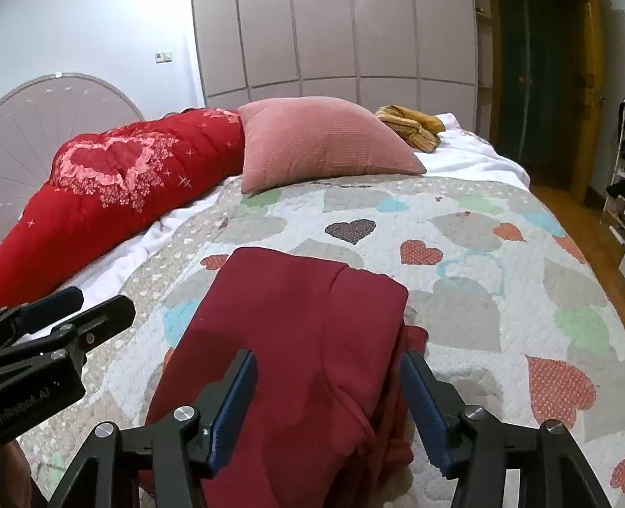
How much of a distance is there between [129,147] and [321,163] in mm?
471

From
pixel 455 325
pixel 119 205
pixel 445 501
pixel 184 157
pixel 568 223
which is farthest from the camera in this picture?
pixel 568 223

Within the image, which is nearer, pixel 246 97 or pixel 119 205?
pixel 119 205

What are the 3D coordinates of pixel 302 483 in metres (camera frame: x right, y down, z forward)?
(-0.007, 0.118, 0.116)

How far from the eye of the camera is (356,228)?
0.450 meters

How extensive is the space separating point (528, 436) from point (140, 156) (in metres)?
0.734

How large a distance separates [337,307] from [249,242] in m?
0.270

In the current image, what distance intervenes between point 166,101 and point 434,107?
1883 millimetres

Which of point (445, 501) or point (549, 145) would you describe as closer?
point (445, 501)

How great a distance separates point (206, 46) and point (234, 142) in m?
1.882

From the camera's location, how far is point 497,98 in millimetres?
1976

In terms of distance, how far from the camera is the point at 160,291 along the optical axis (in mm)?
375

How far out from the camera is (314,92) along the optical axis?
1.909m

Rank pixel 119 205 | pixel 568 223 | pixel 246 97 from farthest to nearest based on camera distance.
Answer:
pixel 246 97 > pixel 568 223 > pixel 119 205

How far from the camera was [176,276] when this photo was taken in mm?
402

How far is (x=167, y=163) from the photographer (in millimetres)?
581

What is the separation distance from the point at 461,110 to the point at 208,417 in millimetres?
2223

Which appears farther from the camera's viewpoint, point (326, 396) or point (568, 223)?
point (568, 223)

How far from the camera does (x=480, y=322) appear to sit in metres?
0.268

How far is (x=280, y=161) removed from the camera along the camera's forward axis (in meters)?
0.555

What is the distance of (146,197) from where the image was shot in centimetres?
52.5

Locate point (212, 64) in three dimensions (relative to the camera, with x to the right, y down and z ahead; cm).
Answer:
(-81.8, -155.5, 189.0)

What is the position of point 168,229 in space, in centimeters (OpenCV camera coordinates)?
(-30.0, -5.6, 55.2)
